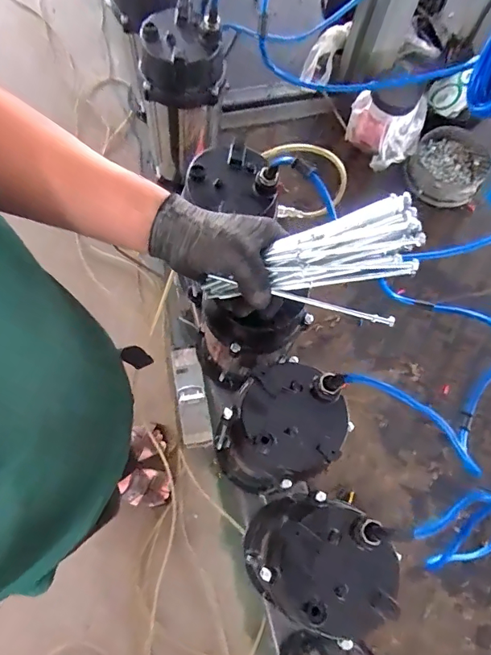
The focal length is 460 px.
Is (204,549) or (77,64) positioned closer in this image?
(204,549)

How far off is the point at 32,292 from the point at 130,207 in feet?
0.427

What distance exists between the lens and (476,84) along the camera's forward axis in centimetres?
53.5

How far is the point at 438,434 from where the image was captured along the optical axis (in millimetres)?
700

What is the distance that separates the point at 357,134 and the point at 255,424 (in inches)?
24.85

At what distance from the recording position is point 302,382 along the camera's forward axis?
18.49 inches

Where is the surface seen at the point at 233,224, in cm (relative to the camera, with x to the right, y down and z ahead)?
(-1.2, -9.6, 43.0)

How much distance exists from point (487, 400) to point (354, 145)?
529mm

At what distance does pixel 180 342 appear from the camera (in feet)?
4.962

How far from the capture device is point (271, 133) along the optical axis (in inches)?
35.23

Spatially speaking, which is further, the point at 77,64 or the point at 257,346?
the point at 77,64

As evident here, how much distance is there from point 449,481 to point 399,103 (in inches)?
25.00

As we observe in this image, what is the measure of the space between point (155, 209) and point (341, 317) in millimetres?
436

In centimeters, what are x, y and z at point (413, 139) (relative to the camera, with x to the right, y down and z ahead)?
(30.5, -34.1, 85.3)

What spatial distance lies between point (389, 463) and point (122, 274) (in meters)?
1.213

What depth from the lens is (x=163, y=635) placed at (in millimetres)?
1263

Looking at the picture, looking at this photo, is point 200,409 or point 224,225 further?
point 200,409

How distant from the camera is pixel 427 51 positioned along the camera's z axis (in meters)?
0.959

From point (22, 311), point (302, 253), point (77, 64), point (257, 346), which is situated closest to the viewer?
point (22, 311)

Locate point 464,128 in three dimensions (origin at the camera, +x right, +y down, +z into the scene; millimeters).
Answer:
(404, -367, 871)

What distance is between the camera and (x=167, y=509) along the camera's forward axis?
1326 millimetres

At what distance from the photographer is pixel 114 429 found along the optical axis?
1.380 feet

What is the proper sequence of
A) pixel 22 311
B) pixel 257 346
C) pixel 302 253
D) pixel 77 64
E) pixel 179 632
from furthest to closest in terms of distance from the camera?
1. pixel 77 64
2. pixel 179 632
3. pixel 257 346
4. pixel 302 253
5. pixel 22 311
